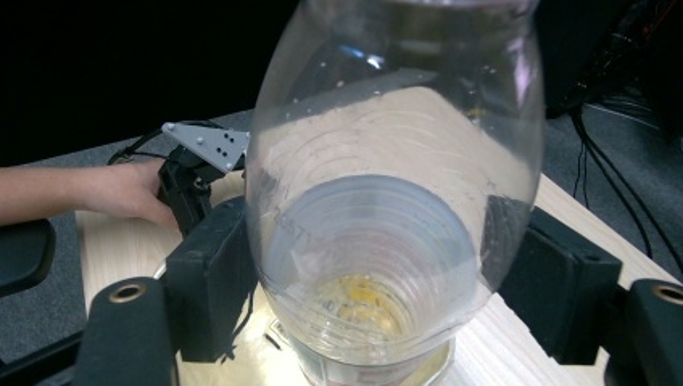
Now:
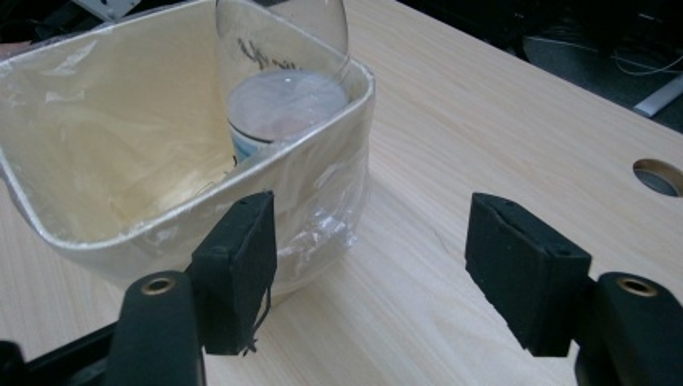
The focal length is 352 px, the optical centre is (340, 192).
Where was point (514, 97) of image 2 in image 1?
hidden
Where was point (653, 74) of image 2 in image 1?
out of view
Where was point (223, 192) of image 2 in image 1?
out of view
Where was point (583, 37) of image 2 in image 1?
[648, 112]
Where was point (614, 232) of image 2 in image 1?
out of view
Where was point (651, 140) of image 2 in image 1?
out of view
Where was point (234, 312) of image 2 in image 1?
on the gripper
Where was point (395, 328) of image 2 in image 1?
out of view
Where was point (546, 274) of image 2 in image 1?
on the gripper
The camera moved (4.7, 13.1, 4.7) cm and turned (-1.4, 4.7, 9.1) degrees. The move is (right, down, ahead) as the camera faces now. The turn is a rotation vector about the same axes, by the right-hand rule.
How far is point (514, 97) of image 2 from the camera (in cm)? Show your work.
Match in image 1: hidden, so can't triangulate
Estimated depth ≈ 41.0 cm
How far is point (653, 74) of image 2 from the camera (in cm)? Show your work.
Match in image 1: out of view, so can't triangulate
Estimated depth ≈ 155.9 cm
